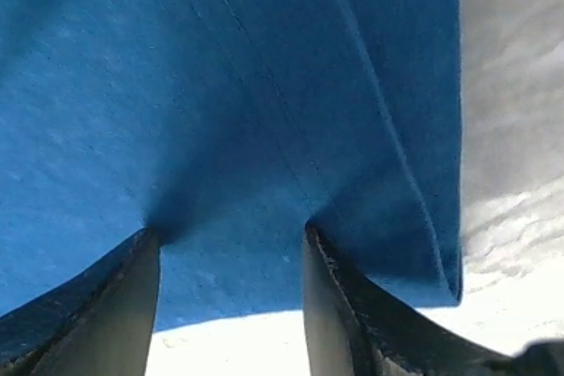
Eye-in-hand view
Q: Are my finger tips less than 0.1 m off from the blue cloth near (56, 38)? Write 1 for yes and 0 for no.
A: 1
